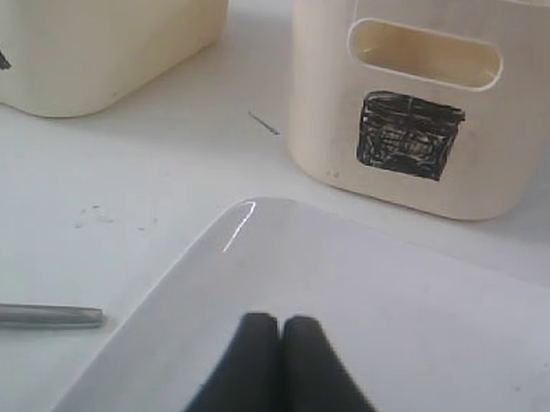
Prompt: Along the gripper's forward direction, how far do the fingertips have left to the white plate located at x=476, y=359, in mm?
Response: Still 180 mm.

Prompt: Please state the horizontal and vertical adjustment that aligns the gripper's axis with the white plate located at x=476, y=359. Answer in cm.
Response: It's 9.8 cm right and 12.8 cm down in the gripper's frame.

